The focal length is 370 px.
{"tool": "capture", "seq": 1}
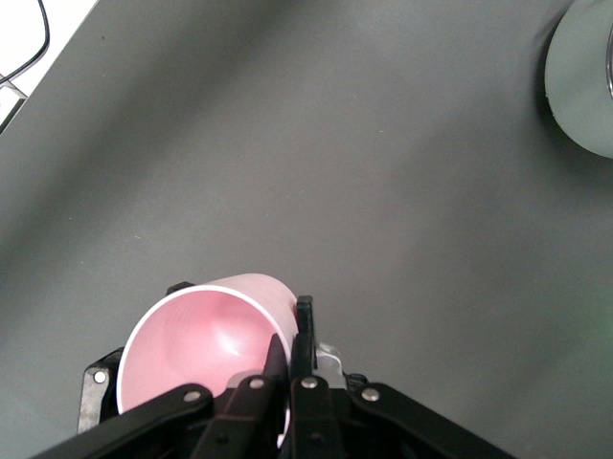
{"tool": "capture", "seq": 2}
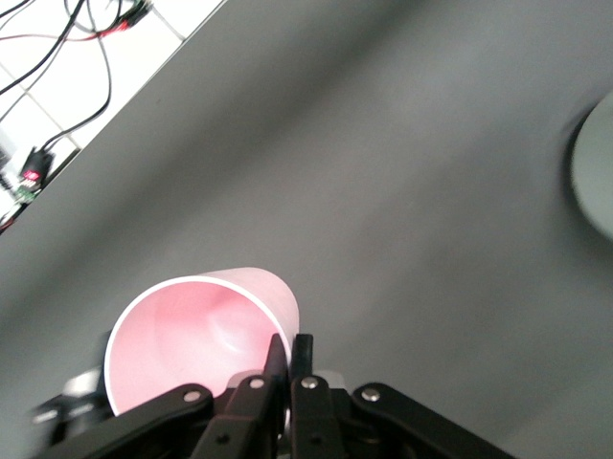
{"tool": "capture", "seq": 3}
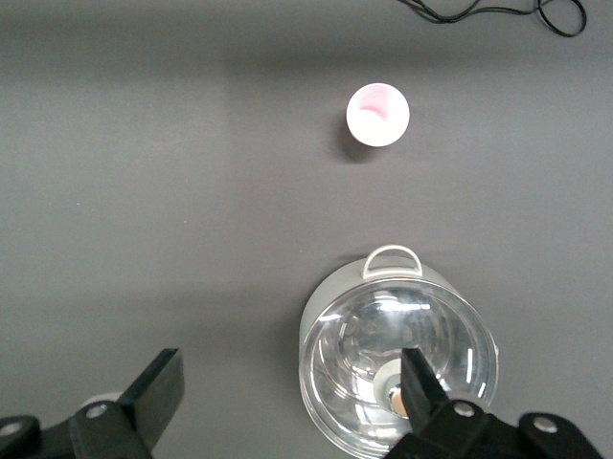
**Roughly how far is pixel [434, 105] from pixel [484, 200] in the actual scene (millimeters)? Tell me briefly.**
About 159 mm apart.

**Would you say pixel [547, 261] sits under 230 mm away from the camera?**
No.

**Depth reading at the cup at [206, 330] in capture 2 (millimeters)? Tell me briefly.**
211 mm from the camera.

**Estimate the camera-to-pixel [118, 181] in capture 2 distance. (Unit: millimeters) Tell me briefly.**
Estimated at 578 mm.

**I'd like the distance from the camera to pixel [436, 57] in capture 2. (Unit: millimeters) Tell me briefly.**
526 mm, roughly.

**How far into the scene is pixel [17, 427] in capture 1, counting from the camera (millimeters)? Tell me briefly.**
The depth is 664 mm.

